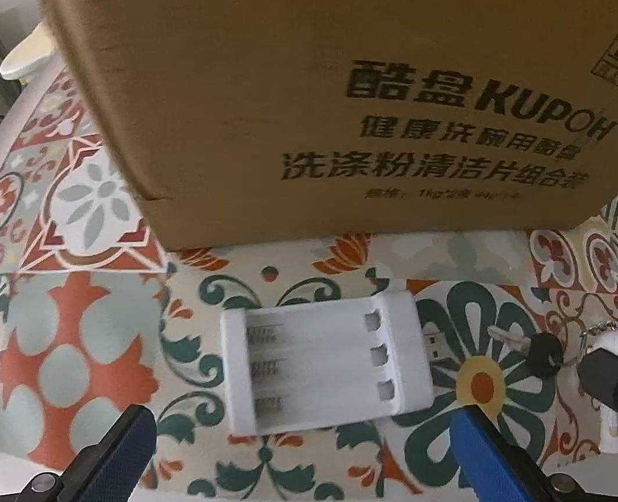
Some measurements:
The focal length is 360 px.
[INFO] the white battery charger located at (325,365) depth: 12.9 centimeters
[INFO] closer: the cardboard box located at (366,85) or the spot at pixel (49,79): the cardboard box located at (366,85)
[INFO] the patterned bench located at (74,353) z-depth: 12.8 centimeters
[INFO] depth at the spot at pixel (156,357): 13.1 centimeters
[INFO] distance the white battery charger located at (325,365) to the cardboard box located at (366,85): 9.7 centimeters
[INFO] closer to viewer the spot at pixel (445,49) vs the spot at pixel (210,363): the spot at pixel (445,49)
